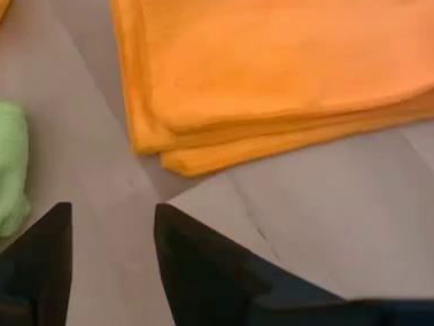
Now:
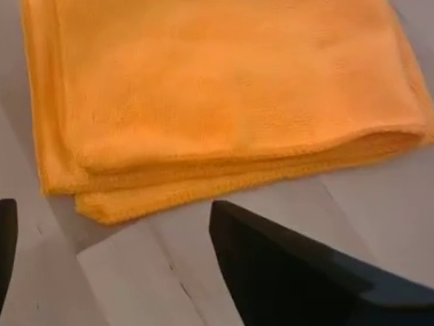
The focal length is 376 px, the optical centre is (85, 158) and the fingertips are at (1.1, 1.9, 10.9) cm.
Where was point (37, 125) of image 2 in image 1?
[127, 96]
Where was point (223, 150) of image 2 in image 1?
[295, 108]
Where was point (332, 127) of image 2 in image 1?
[408, 80]
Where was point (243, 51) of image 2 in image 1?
[318, 15]
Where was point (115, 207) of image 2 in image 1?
[196, 161]
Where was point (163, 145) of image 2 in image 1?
[239, 106]
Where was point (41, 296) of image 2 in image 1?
[134, 237]
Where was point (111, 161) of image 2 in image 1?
[191, 122]
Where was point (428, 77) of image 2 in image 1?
out of view
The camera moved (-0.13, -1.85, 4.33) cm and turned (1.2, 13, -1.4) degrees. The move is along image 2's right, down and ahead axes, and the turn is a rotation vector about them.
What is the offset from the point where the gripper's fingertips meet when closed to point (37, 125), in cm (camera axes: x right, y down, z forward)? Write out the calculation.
Same point in image 1: (127, 96)
Lens distortion: small
Corrected for the turn = (127, 96) rotated by (-1.2, -13, 1.4) degrees = (43, 104)
Disparity in y = 104 - 125 = -21 px
Pixels from centre = 104 - 158 = -54 px
Depth = (focal length * move down - pixels from centre * move ahead) / disparity = (376 * (-1.85) - (-54) * 4.33) / (-21) = (-695.6 - (-233.82)) / (-21) = -461.78 / (-21) = 22.0 cm
Right of the camera = (x - centre x) * depth / focal length = (37 - 85) * 22.0 / 376 = -2.8 cm
Down from the camera = (y - centre y) * depth / focal length = (125 - 158) * 22.0 / 376 = -1.9 cm
Offset = (right, down, depth) - fingertips = (-2.8, -1.9, 22.0) - (1.1, 1.9, 10.9) = (-3.9, -3.8, 11.1) cm
Is that point where the fingertips would close? no
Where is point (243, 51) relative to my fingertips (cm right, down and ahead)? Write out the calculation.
Same point in image 1: (318, 15)
Lens distortion: small
Corrected for the turn = (318, 15) rotated by (-1.2, -13, 1.4) degrees = (215, 42)
Disparity in x = 215 - 243 = -28 px
Pixels from centre = 215 - 85 = 130 px
Depth = (focal length * move right - pixels from centre * move ahead) / disparity = (376 * (-0.13) - 130 * 4.33) / (-28) = (-48.88 - 562.9) / (-28) = -611.78 / (-28) = 21.8 cm
Right of the camera = (x - centre x) * depth / focal length = (243 - 85) * 21.8 / 376 = 9.2 cm
Down from the camera = (y - centre y) * depth / focal length = (51 - 158) * 21.8 / 376 = -6.2 cm
Offset = (right, down, depth) - fingertips = (9.2, -6.2, 21.8) - (1.1, 1.9, 10.9) = (8.1, -8.1, 10.9) cm
Is that point where the fingertips would close? no
